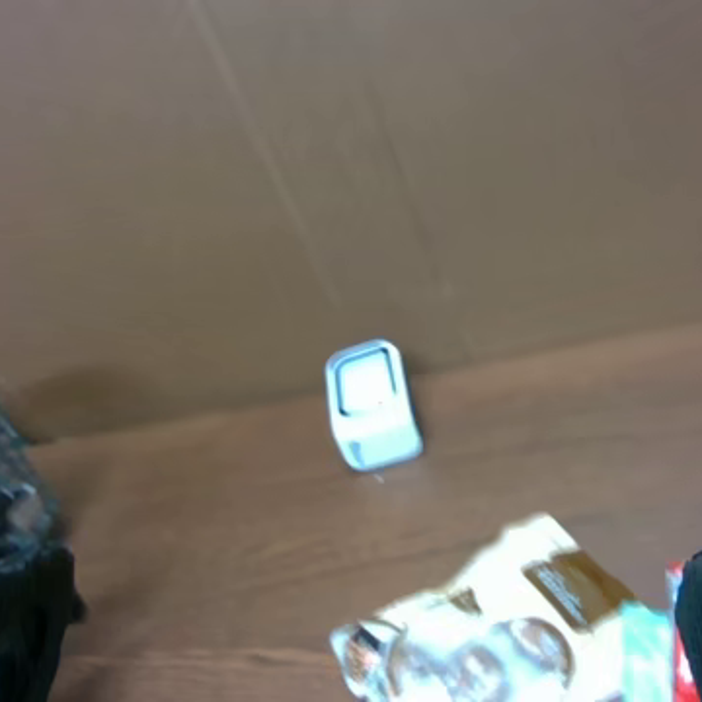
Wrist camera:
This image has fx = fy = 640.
- What's the hand-relative offset to the cream snack bag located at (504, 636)?
- It's 95 mm to the right, 333 mm down and 278 mm forward.
